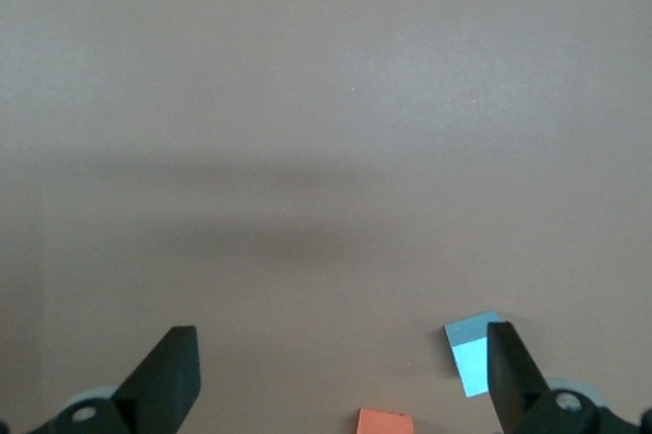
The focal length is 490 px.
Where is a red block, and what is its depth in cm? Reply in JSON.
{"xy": [382, 433], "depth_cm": 53.9}
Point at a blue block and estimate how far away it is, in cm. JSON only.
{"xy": [465, 333], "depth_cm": 54.2}
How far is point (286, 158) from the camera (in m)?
0.556
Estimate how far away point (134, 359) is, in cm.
57.0
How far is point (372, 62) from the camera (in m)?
0.550
